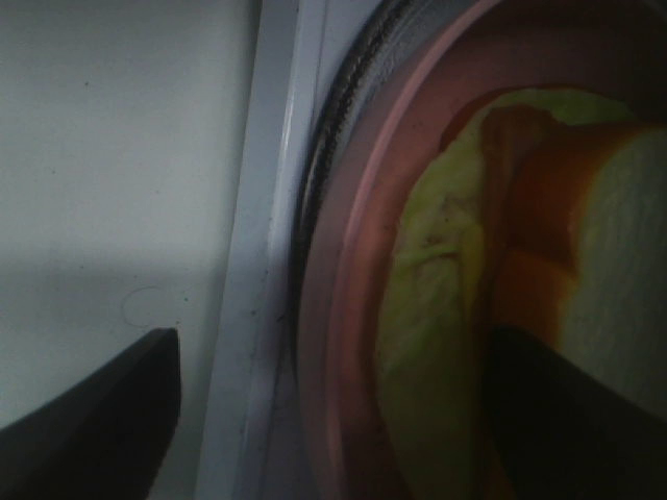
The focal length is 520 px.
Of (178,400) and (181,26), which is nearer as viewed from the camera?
(178,400)

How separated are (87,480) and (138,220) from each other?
10.6 cm

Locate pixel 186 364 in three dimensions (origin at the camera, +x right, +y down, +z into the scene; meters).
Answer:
(-0.051, 0.047, 0.181)

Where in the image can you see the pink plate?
(349, 314)

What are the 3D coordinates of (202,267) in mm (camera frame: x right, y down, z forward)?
(-46, 13, 183)

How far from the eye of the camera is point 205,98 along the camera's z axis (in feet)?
0.59

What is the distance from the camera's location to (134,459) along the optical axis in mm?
95

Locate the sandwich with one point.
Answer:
[459, 271]

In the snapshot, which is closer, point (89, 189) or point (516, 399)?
point (516, 399)

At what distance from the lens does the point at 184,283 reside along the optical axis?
18.0 centimetres

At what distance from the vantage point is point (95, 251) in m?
0.16

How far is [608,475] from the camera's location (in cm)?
7.4

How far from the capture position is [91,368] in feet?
0.54

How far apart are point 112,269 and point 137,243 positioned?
11 mm

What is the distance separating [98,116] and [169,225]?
4.0 centimetres

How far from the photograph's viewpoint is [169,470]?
181 millimetres

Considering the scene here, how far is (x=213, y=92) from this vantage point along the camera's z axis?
0.593 feet

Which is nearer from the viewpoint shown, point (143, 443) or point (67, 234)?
point (143, 443)

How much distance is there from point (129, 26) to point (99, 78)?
1.9 cm
